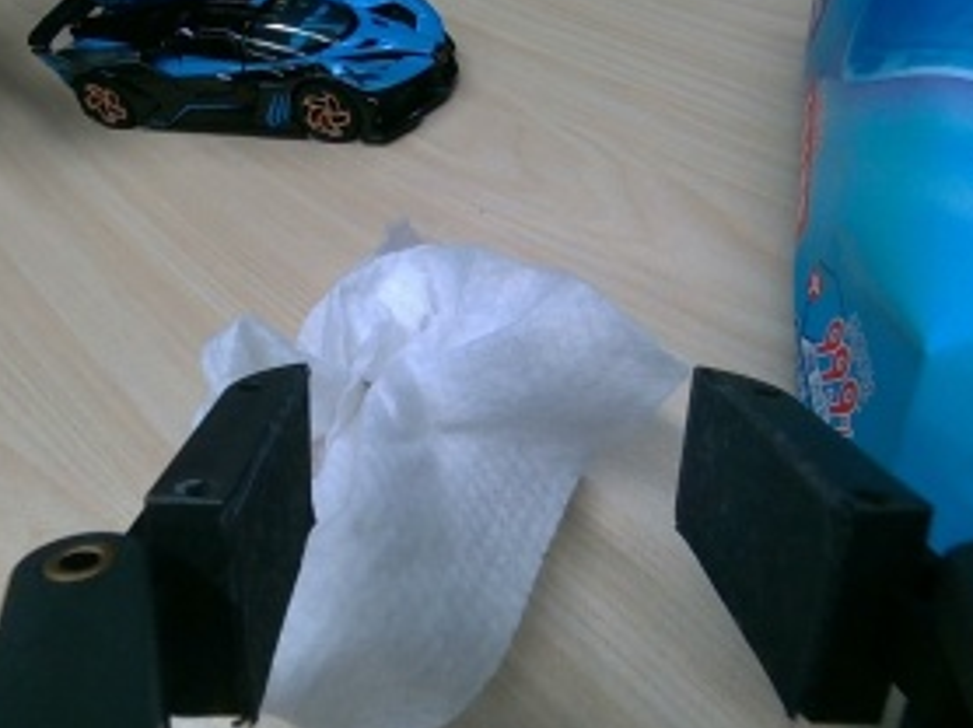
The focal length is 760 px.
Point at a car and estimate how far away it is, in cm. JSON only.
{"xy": [313, 57], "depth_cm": 24.8}
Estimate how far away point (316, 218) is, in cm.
23.4
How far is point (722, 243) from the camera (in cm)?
20.1
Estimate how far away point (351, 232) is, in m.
0.23
